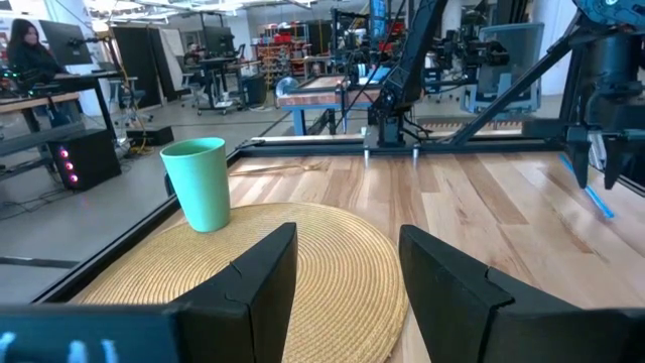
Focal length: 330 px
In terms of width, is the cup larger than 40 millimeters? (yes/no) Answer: yes
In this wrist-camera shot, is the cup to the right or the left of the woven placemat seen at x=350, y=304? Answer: left
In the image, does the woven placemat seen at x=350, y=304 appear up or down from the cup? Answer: down
